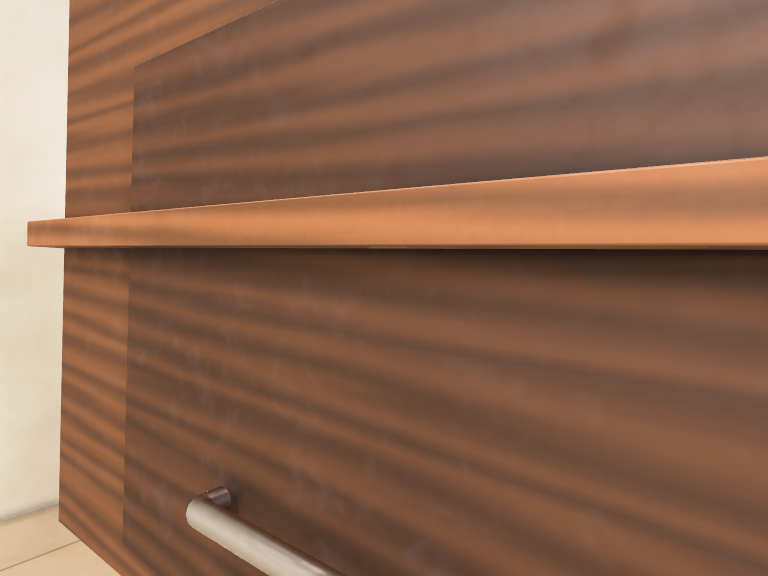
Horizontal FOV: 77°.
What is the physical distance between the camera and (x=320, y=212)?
376mm

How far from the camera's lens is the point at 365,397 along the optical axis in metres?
0.380

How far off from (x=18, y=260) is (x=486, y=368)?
1.754m

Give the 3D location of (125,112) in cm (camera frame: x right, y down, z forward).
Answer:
(-34.7, -23.5, 64.2)

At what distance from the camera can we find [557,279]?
0.952 ft

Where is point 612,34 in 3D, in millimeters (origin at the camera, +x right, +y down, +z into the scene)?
(130, -144, 272)

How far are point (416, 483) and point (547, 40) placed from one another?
31.0 cm

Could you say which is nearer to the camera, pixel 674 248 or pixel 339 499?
pixel 674 248

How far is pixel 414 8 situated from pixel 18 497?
1.952 metres

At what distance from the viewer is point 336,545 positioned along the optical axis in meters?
0.398

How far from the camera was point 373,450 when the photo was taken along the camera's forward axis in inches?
14.76

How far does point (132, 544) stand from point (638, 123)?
709 mm

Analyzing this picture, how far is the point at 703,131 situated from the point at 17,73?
1931 millimetres

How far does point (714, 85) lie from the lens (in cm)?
24.3

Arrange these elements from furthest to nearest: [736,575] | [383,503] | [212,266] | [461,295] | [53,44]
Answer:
[53,44], [212,266], [383,503], [461,295], [736,575]

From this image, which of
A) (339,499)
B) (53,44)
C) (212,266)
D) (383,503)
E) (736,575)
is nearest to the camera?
(736,575)

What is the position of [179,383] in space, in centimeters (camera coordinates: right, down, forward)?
(-23.2, 10.8, 54.2)

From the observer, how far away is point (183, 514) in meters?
0.537

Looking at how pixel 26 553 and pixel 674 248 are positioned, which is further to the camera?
pixel 26 553

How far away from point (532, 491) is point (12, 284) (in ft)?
5.862

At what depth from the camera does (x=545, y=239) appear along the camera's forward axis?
0.270m

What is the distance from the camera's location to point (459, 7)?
0.330 m
